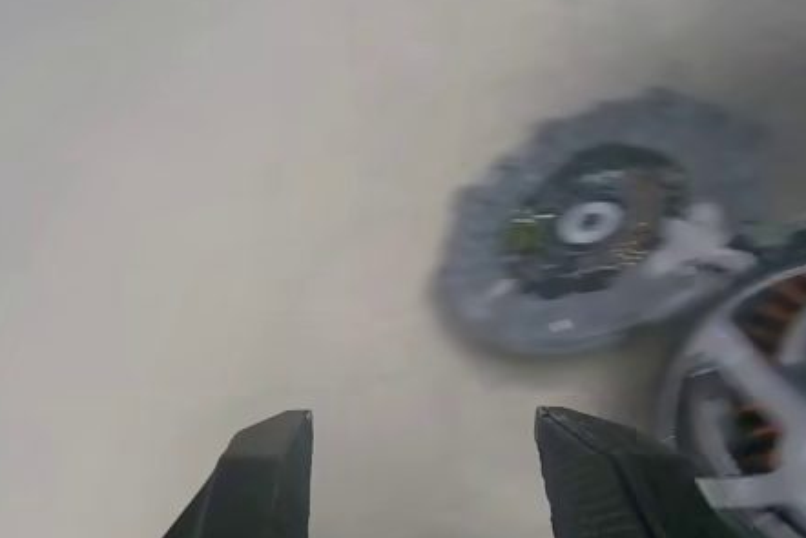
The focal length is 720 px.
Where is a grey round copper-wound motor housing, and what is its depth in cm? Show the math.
Pixel: (619, 219)
Edge pixels: (439, 280), (760, 173)
Apparent span = sqrt((760 - 439)**2 + (280 - 173)**2) = 338 px
Actual span ~ 9.1 cm
Depth = focal length * actual span / apparent span = 720 * 9.1 / 338 = 19.4 cm
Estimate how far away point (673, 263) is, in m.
0.17
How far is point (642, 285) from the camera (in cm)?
16.9
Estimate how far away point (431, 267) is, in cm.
22.2
